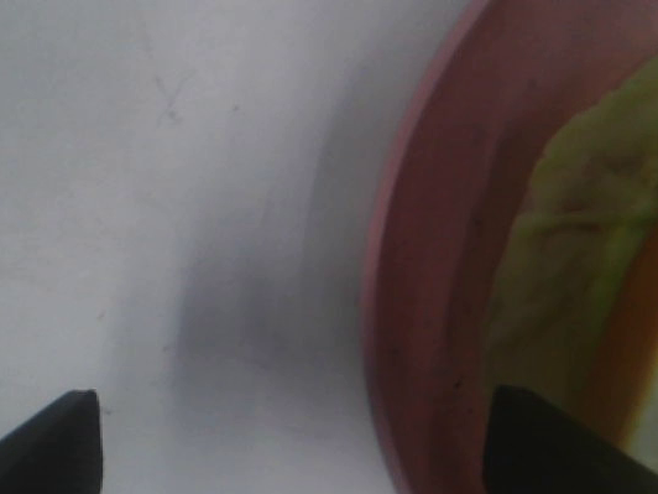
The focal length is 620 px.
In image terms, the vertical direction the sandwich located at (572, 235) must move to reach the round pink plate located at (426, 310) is down.
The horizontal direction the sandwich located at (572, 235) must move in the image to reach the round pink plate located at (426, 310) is left.
